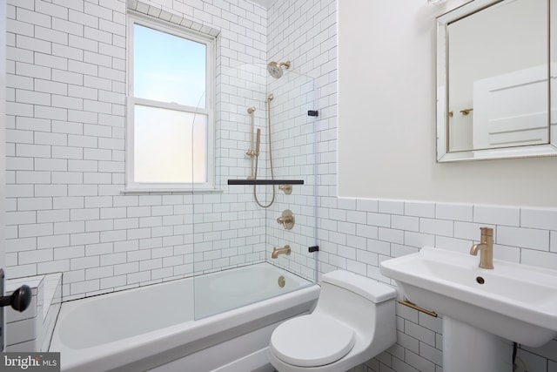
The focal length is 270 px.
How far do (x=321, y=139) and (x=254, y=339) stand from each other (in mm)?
1485

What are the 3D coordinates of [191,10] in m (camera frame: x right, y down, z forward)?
(-0.76, -1.53, 2.36)

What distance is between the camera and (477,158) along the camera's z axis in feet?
4.14

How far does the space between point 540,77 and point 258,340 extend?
197cm

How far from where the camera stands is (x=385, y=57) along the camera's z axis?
1665 mm

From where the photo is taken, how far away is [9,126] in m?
1.71

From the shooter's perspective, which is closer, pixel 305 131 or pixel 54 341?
pixel 54 341

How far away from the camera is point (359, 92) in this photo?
1822mm

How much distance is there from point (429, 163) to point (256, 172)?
118 cm

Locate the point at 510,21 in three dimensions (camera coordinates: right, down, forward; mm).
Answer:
(1010, -717, 1174)

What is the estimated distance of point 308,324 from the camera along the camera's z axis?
5.08 ft

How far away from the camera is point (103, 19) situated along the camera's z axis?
2.00 m

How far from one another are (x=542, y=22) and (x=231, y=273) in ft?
6.91

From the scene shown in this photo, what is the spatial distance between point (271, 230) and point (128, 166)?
4.07 feet

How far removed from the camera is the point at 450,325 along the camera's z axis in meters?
1.09

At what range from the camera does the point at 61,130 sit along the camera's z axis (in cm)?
186

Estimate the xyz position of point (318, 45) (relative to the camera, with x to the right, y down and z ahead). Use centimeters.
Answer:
(32, -112, 214)

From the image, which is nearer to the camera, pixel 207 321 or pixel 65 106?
pixel 207 321

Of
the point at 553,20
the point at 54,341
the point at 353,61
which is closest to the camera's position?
the point at 553,20

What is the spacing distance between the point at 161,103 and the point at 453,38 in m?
2.10

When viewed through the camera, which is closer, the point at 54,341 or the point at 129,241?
the point at 54,341

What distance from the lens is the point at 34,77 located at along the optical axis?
1.78m

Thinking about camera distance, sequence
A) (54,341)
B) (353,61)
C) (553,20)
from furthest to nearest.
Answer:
(353,61), (54,341), (553,20)
